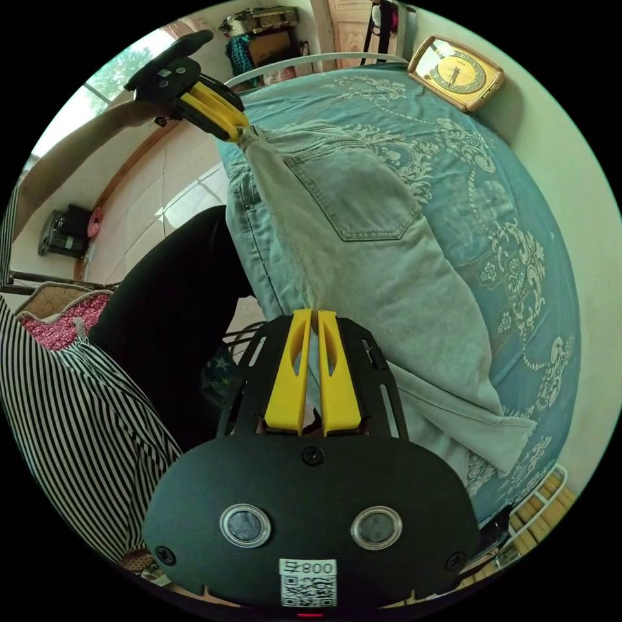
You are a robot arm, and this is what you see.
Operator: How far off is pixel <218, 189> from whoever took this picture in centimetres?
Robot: 105.9
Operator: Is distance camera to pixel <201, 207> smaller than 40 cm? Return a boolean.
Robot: false
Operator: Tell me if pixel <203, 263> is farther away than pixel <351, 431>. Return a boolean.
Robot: true
